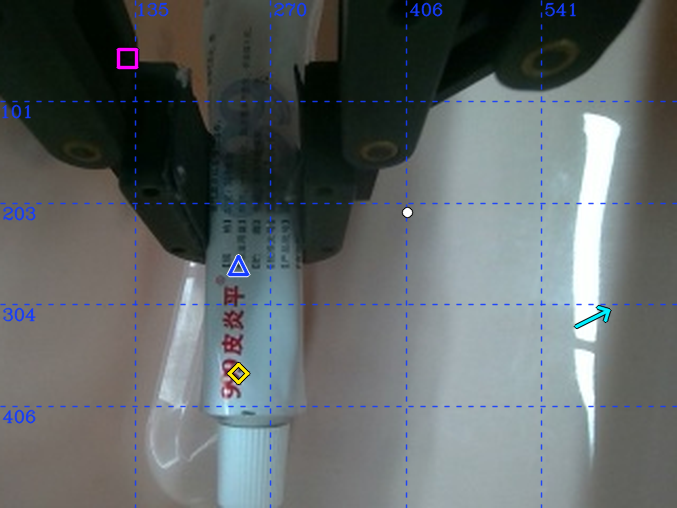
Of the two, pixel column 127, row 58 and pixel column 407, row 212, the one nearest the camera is pixel column 127, row 58.
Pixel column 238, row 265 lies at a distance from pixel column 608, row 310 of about 3.7 inches.
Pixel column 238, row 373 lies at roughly 3.5 inches from the camera.
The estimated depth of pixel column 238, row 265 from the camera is 3.6 inches.
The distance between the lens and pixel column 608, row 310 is 4.8 inches.
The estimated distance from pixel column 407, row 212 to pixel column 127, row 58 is 3.4 inches.
